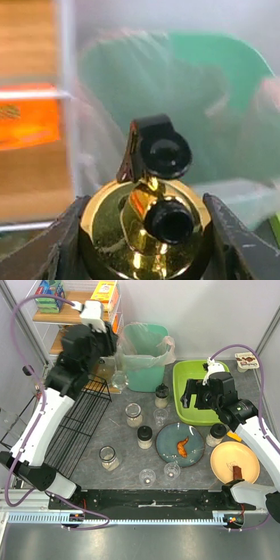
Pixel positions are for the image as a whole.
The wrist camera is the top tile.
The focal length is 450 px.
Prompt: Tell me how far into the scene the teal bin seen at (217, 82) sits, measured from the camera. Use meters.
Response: Looks like 0.530 m.

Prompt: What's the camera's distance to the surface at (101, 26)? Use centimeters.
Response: Close to 54.9 cm.

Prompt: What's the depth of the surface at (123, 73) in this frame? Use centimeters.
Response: Maybe 50.2 cm.

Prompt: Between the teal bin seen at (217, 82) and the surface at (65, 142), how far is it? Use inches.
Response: Best guess: 8.4 in.

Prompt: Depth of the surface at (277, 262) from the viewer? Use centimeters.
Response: It's about 8.6 cm away.

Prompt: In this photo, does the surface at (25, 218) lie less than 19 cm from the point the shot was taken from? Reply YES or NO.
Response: NO

